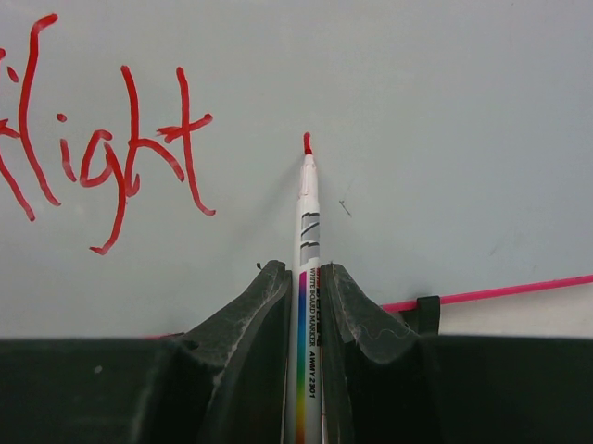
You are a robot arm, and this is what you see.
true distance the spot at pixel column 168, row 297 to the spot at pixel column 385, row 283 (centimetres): 11.8
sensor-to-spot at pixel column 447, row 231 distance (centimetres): 21.5
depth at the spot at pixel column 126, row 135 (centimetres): 17.5
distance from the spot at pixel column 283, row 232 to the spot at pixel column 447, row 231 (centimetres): 8.9
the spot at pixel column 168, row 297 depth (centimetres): 21.2
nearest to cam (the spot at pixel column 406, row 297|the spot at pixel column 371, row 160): spot at pixel column 371, row 160
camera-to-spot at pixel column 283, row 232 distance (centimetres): 20.4
